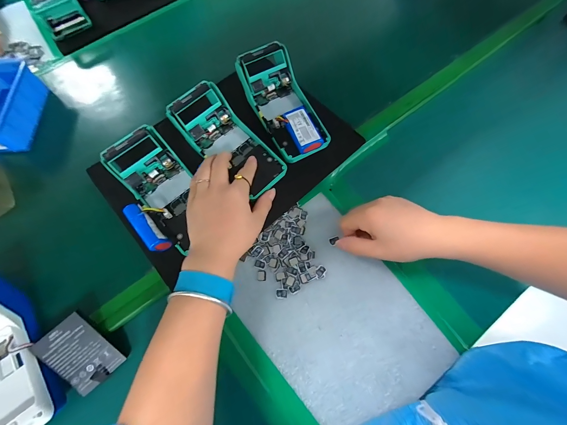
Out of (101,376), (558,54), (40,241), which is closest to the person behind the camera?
(101,376)

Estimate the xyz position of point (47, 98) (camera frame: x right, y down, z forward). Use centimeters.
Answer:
(-41.6, -20.0, 43.8)

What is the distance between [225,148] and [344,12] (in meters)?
0.79

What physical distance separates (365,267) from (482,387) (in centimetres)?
16.1

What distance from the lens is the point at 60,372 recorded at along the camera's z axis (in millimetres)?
290

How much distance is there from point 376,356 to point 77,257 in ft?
1.51

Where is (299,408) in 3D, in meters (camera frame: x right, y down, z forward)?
(0.019, 0.229, 0.291)

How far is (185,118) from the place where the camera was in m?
0.36

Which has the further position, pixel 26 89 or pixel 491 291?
pixel 26 89

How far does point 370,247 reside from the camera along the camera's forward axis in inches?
11.66

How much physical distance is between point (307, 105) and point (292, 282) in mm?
263

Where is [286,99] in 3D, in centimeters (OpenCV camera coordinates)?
(0.4, -17.9, 39.4)

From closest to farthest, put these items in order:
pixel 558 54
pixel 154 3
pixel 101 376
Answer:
pixel 101 376, pixel 558 54, pixel 154 3

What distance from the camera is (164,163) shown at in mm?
339

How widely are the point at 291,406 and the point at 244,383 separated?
0.06m

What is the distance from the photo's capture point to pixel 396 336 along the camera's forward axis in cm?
31.2

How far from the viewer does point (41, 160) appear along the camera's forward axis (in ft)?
1.37

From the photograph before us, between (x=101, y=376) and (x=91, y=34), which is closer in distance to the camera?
(x=101, y=376)

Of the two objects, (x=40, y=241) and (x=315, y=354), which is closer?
(x=315, y=354)

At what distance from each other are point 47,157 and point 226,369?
0.45m

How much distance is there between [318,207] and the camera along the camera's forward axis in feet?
1.21

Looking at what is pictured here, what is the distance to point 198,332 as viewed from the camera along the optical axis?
0.23m

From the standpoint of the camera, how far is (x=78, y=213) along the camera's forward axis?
44.4 cm
